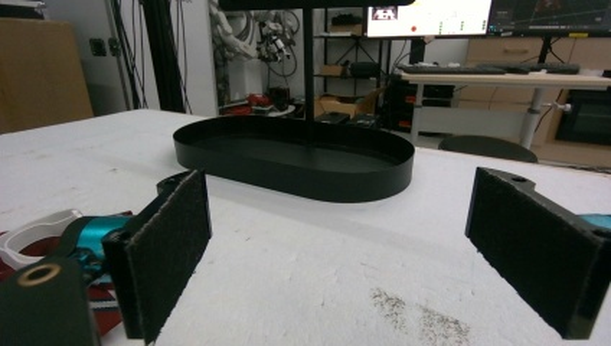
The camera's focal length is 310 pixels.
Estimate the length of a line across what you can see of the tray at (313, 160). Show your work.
Real span ≈ 25.3 cm
Edge pixels: (175, 143), (411, 173)
Span in the image = √((411 - 175)² + (173 - 143)²) = 238 px
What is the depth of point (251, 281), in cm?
18.9
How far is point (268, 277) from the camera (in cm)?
19.2
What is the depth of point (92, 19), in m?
1.947
